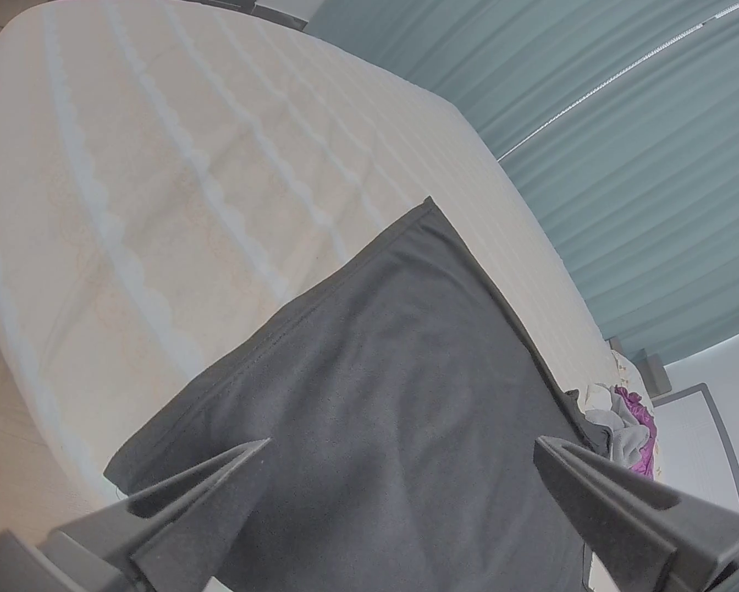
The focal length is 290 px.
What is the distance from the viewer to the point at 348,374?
190 millimetres

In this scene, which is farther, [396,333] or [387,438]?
[396,333]

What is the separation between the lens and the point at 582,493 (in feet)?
0.174

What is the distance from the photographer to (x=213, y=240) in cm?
17.6

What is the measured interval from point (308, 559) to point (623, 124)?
1.831m

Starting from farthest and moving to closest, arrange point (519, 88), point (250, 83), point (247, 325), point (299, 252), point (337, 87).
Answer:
point (519, 88) → point (337, 87) → point (250, 83) → point (299, 252) → point (247, 325)

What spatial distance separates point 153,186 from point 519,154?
5.428ft

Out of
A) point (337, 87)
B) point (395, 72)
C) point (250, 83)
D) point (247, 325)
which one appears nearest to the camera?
point (247, 325)

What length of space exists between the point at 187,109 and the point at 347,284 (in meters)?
0.207

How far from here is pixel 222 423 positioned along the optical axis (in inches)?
5.19

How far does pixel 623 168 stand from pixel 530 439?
5.149 ft

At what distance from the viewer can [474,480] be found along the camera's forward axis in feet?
0.691

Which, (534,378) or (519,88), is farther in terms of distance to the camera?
(519,88)

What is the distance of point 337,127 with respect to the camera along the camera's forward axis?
34.1 cm

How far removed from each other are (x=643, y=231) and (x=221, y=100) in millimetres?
1823

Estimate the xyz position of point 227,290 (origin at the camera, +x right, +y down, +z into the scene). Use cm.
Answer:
(-8.8, -0.4, 17.0)

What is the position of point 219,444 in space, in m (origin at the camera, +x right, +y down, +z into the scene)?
(-0.077, 0.073, 0.125)

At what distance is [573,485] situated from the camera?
5.7cm

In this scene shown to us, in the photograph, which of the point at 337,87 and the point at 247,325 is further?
the point at 337,87

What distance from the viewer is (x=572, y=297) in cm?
89.7

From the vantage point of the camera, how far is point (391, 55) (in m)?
1.439

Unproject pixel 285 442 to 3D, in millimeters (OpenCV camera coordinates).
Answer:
(-48, 80, 146)

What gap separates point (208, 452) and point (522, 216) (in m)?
1.033
